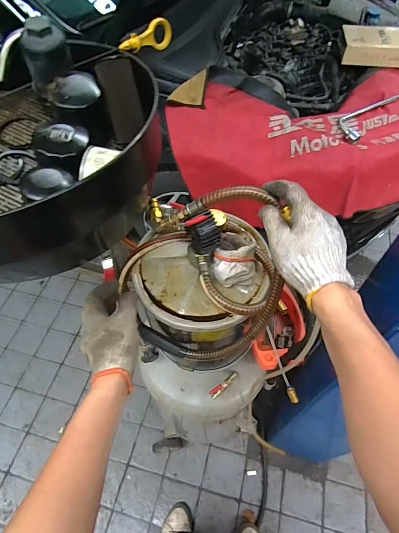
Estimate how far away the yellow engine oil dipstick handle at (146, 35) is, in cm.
48.6
